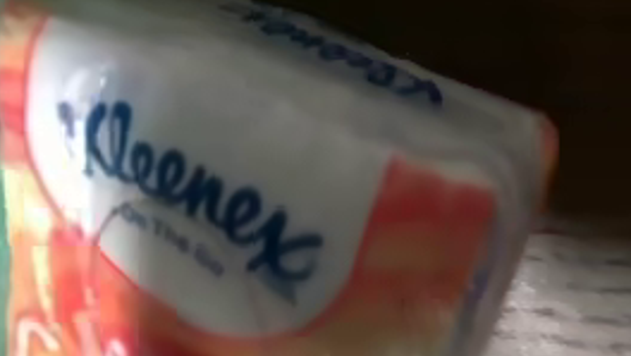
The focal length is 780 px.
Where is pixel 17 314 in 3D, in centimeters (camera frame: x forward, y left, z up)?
(8.8, 3.2, -1.5)

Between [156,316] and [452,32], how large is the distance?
1.71 inches

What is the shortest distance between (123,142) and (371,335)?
2.8cm

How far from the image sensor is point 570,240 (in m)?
0.089

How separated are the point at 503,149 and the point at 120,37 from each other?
0.036 m

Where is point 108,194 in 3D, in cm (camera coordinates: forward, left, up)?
(7.3, 1.9, -0.2)

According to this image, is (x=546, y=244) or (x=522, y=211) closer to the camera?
(x=522, y=211)

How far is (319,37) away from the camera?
0.268 feet

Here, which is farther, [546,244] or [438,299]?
[546,244]

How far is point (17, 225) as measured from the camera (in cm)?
8.2

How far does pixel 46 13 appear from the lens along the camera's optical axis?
73 mm

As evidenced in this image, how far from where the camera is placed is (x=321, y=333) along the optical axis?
0.068m

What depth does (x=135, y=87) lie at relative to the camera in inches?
2.76

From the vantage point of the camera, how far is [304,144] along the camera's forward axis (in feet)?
0.215

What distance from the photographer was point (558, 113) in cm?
8.5

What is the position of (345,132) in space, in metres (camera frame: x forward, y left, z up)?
(0.065, -0.003, 0.004)

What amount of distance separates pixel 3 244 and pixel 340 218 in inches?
1.65

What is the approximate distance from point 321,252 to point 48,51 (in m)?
0.031

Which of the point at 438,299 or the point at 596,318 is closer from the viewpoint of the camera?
the point at 438,299

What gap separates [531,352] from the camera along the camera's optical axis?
9.7cm
